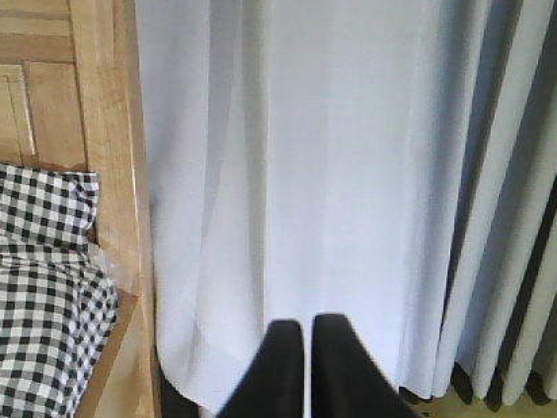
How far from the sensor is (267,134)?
909 mm

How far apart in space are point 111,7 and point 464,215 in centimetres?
68.1

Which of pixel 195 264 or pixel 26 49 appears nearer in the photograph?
pixel 26 49

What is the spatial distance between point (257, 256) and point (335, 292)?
0.488 ft

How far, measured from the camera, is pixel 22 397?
664mm

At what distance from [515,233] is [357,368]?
1.142 meters

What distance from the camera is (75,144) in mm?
885

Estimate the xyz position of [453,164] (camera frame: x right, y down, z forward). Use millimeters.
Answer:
(284, -72, 1075)

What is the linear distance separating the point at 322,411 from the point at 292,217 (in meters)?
0.885

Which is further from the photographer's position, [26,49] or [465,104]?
[465,104]

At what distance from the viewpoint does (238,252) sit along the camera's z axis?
1.027m

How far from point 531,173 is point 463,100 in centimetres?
19.4

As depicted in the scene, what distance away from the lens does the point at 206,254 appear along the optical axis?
1042 mm

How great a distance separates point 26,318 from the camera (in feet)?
2.398

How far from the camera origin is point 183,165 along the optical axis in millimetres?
1004

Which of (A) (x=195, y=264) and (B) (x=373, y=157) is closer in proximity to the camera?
(B) (x=373, y=157)

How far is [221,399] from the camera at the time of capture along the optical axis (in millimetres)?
1078

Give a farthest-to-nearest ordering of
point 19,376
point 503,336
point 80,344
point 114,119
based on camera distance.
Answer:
point 503,336 > point 114,119 > point 80,344 > point 19,376

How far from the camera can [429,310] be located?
4.043 feet

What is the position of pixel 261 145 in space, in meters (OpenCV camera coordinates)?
(-0.023, -0.087, 0.921)

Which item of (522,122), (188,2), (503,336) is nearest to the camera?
(188,2)

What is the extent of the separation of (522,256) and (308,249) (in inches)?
16.37

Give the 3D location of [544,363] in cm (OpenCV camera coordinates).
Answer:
(53.8, 31.2, 135.1)
